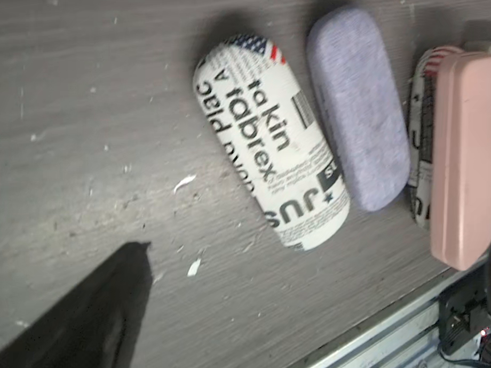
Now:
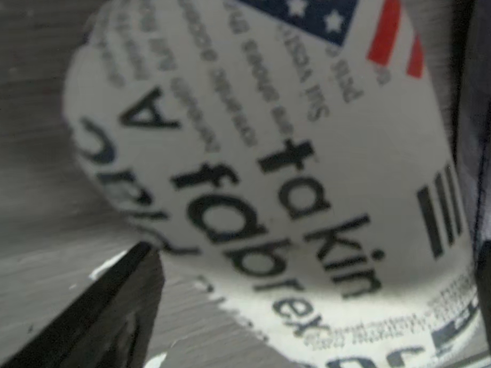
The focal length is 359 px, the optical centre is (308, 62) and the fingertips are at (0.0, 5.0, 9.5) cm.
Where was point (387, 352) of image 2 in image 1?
[303, 194]
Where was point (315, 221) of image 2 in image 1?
[263, 107]
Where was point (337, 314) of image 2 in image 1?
[277, 162]
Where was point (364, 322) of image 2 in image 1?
[288, 168]
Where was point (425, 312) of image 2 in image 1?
[309, 159]
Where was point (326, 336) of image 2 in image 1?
[276, 181]
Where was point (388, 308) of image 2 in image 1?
[295, 155]
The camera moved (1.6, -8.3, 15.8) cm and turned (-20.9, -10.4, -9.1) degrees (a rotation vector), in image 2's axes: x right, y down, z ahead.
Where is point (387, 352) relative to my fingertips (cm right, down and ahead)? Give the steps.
In image 1: (303, 194)
Lens distortion: small
With the camera's turn undone = (303, 194) rotated by (20.9, 10.4, 9.1) degrees = (358, 61)
Disparity in y = 61 - 352 = -291 px
Pixels from centre = 61 - 62 = -1 px
Depth = (focal length * move down - pixels from centre * move ahead) / disparity = (359 * (-8.3) - (-1) * 15.8) / (-291) = (-2979.7 - (-15.8)) / (-291) = -2963.9 / (-291) = 10.2 cm
Right of the camera ≈ 2.3 cm
Down from the camera ≈ 7.8 cm
From the fingertips = (right, down, depth) - fingertips = (2.3, 7.8, 10.2) - (0.0, 5.0, 9.5) = (2.3, 2.8, 0.7) cm
Would the fingertips close on that exact spot? no
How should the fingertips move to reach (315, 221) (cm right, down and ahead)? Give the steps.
In image 1: (263, 107)
Lens distortion: small
With the camera's turn undone = (263, 107) rotated by (20.9, 10.4, 9.1) degrees = (333, -28)
Disparity in y = -28 - 221 = -249 px
Pixels from centre = -28 - 62 = -90 px
Depth = (focal length * move down - pixels from centre * move ahead) / disparity = (359 * (-8.3) - (-90) * 15.8) / (-249) = (-2979.7 - (-1422)) / (-249) = -1557.7 / (-249) = 6.3 cm
Right of the camera ≈ 0.1 cm
Down from the camera ≈ 2.6 cm
From the fingertips = (right, down, depth) - fingertips = (0.1, 2.6, 6.3) - (0.0, 5.0, 9.5) = (0.1, -2.4, -3.2) cm
Would the fingertips close on that exact spot? no
